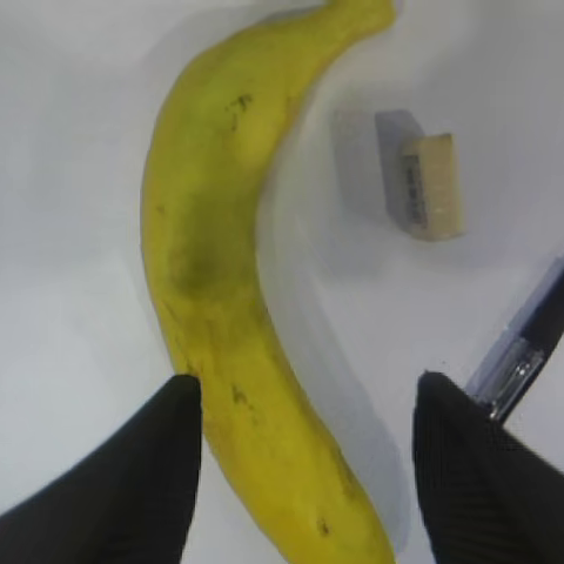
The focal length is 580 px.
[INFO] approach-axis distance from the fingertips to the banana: 0.061 meters.
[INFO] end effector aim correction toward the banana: Left: 0.020 meters, up: 0.056 meters.
